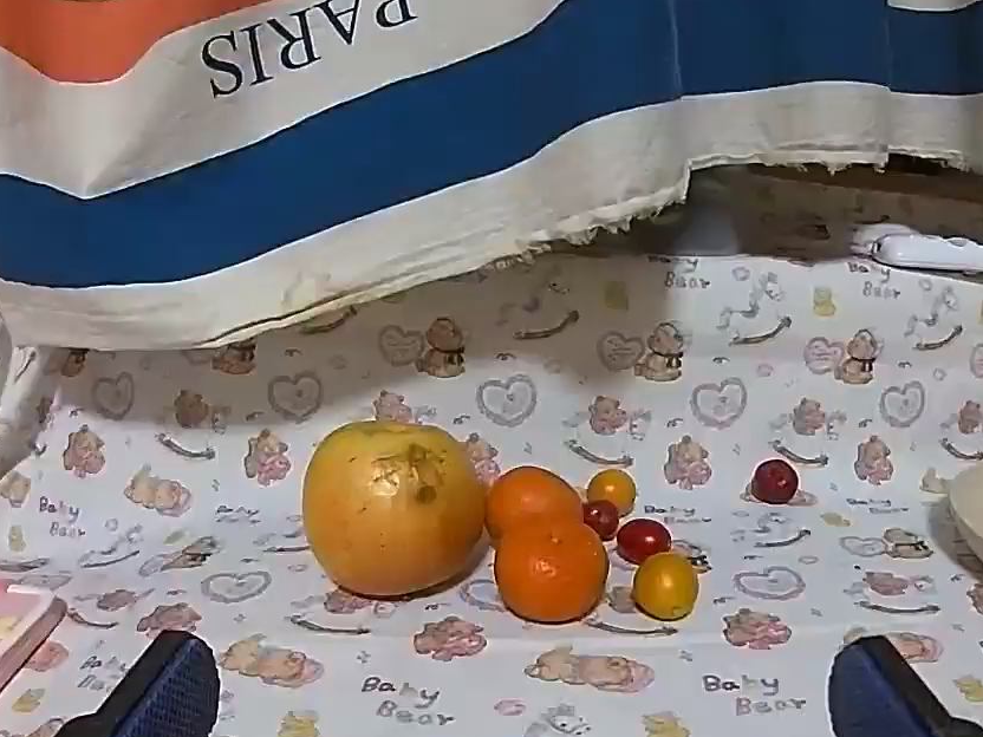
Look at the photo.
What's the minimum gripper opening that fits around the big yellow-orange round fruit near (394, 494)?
It measures about 8.2 cm.
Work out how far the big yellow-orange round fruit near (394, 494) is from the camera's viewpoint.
I'd say 30.4 cm.
